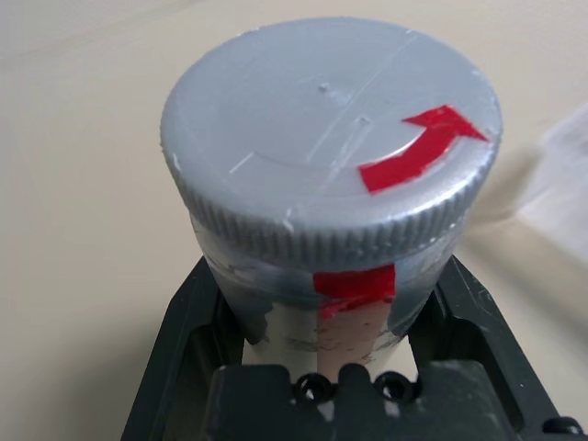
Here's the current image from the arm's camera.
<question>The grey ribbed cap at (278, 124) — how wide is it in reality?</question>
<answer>roughly 2.1 inches</answer>
